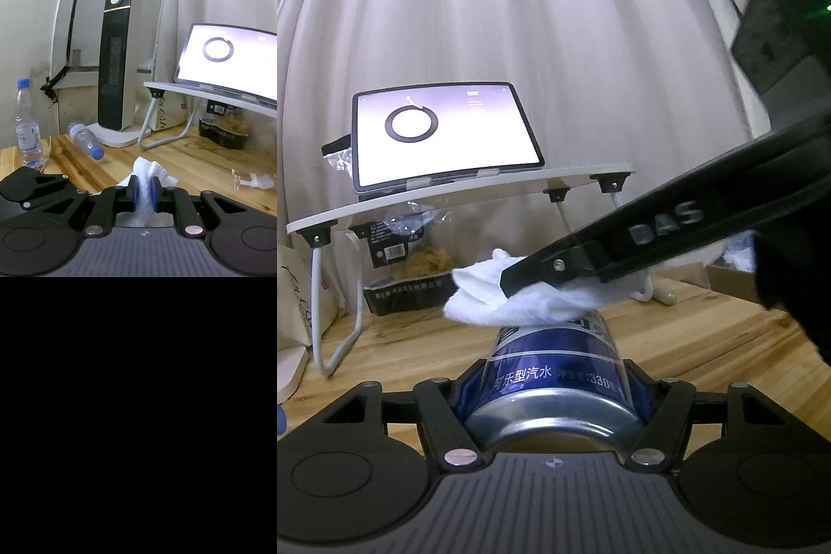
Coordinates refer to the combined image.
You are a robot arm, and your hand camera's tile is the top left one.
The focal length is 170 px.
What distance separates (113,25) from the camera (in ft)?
1.522

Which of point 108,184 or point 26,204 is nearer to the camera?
point 26,204

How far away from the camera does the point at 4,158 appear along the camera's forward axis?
1.291 ft

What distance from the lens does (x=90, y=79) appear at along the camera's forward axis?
652 mm

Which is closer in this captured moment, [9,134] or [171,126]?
[9,134]

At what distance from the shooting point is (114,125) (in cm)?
58.0

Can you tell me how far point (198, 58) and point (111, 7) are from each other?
1.215 feet

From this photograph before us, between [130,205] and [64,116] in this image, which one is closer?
[130,205]

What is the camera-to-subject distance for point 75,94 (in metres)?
0.638

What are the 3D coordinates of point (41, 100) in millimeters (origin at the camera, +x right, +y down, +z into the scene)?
(-368, -145, 554)

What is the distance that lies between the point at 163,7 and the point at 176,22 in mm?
112

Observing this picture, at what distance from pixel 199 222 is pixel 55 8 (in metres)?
0.738

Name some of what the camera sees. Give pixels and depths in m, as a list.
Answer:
- small folding stand (223, 96): 0.263 m

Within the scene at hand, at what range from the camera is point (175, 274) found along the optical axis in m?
0.036

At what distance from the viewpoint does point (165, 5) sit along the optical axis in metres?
0.637

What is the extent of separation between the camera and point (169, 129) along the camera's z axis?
0.726 m

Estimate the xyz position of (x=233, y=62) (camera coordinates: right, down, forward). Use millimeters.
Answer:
(185, -150, 269)

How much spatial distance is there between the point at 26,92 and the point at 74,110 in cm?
34.1
